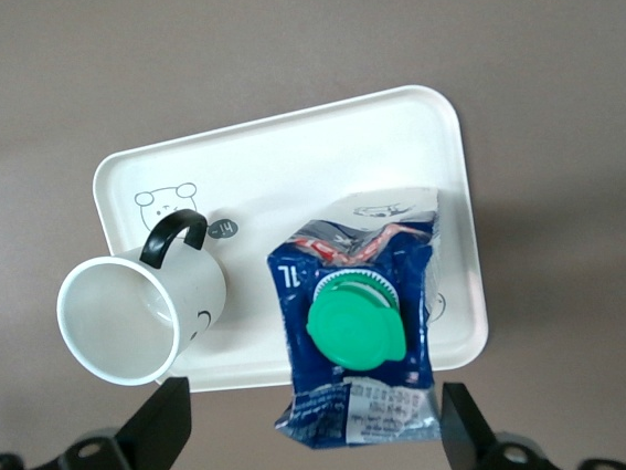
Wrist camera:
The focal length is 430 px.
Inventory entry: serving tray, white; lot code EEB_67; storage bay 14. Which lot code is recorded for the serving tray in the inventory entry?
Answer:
The lot code recorded for the serving tray is EEB_67.
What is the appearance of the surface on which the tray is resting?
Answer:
A plain, greyish-brown surface.
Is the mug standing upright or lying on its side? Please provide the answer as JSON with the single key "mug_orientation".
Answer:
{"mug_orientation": "lying on its side"}
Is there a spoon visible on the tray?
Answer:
No, there is not.
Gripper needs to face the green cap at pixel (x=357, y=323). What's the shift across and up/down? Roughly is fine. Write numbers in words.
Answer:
Right: one centimetre; up: three centimetres.
